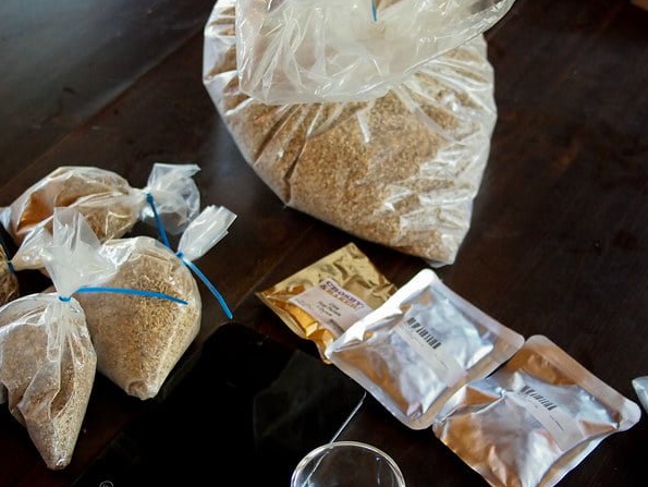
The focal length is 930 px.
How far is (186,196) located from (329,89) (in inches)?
7.8

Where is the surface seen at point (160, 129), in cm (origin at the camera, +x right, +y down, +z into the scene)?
(-19, -13, 105)

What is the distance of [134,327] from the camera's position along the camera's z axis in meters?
0.79

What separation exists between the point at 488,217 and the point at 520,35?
13.6 inches

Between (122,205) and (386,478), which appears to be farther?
(122,205)

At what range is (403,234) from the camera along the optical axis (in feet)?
2.97

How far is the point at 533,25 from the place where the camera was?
1.22m

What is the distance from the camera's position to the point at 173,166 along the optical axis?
0.97m

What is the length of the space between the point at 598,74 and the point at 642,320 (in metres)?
0.39

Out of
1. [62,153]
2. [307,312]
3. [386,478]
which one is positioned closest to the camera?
[386,478]

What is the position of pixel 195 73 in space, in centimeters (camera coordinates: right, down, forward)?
(-16, -21, 113)

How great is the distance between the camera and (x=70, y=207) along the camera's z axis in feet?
2.89

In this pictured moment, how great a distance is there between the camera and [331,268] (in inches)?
35.5

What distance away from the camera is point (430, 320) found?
33.2 inches

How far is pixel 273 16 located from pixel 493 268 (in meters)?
0.32

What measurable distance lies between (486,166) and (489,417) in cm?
34

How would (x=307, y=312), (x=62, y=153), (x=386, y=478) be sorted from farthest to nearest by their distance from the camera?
(x=62, y=153), (x=307, y=312), (x=386, y=478)

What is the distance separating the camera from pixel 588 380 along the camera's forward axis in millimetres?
800

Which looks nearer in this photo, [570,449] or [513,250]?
[570,449]

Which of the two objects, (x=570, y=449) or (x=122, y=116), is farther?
(x=122, y=116)

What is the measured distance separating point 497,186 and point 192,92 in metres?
0.38

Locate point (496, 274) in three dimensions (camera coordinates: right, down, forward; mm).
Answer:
(170, 30, 913)

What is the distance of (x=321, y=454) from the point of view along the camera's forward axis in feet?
2.41
